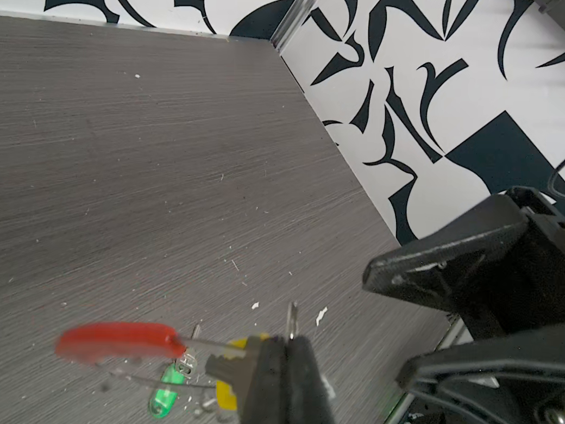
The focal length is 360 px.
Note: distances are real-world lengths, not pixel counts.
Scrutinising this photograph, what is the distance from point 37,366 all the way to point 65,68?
373 mm

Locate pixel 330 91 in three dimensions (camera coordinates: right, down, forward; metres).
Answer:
(0.120, -0.281, 0.867)

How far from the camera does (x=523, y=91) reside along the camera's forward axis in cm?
60.8

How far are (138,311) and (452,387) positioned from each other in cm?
36.0

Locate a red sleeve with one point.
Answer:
(117,341)

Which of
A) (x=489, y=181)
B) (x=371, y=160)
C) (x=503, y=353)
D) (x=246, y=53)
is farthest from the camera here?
(x=371, y=160)

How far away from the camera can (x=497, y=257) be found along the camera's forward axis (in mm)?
181

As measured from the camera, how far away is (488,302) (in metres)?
0.200

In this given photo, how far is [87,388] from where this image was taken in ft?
1.223

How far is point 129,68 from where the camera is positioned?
22.71 inches

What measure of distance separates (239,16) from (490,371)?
2.694 feet

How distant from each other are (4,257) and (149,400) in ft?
0.652

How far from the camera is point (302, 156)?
2.391 feet

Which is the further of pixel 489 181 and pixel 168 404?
pixel 489 181

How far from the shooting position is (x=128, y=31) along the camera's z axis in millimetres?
615

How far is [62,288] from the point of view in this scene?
15.51 inches

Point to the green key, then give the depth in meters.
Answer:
(163, 397), 0.403 meters

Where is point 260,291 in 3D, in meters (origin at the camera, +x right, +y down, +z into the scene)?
(-0.030, 0.098, 0.529)

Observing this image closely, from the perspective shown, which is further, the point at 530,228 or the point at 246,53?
the point at 246,53
